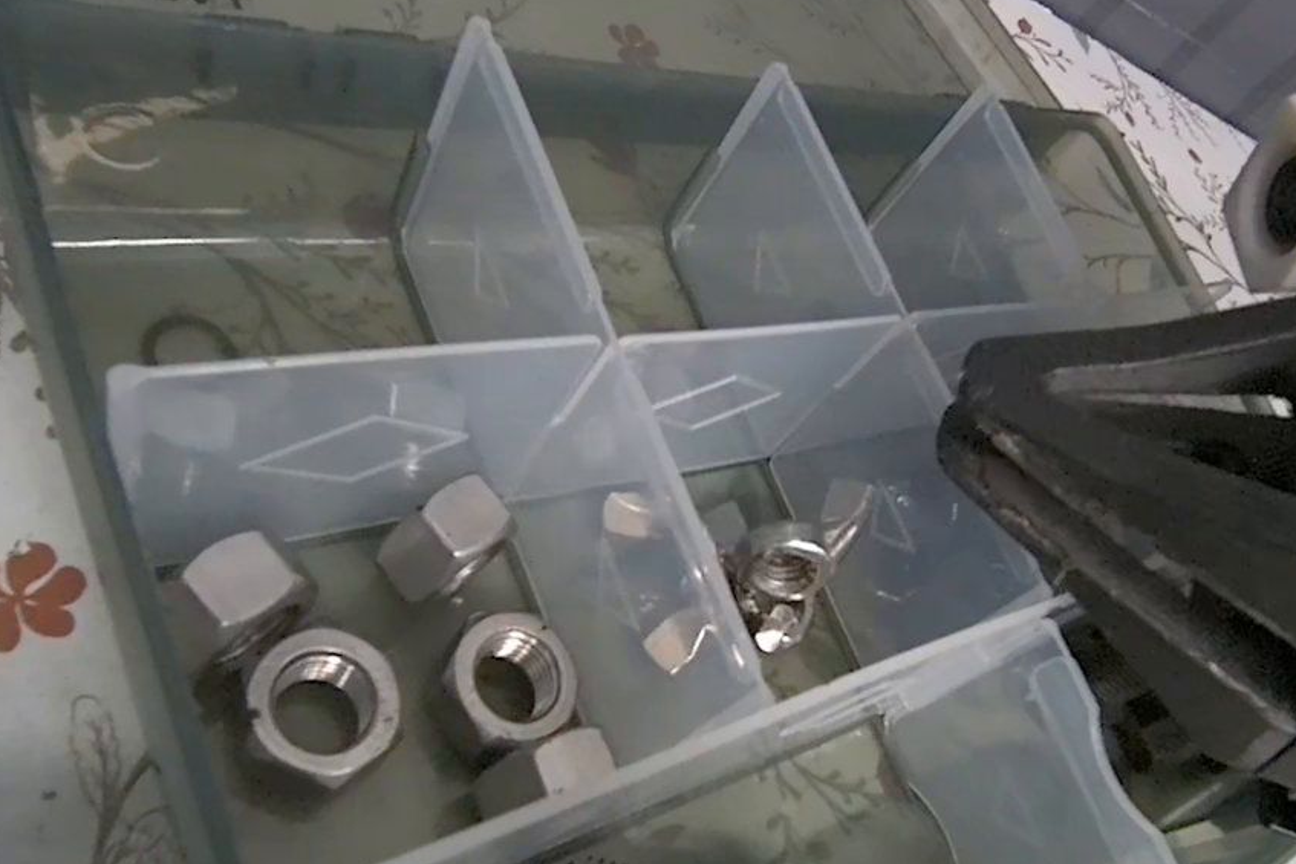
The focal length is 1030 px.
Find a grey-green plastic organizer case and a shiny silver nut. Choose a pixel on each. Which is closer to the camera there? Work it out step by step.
Grey-green plastic organizer case: at (383, 266), depth ≈ 21.9 cm
Shiny silver nut: at (444, 540), depth ≈ 17.4 cm
Comparison: 17.4 < 21.9
Closer to the camera: shiny silver nut
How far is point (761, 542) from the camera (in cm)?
23.1
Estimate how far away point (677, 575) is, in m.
0.164
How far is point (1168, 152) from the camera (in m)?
0.456
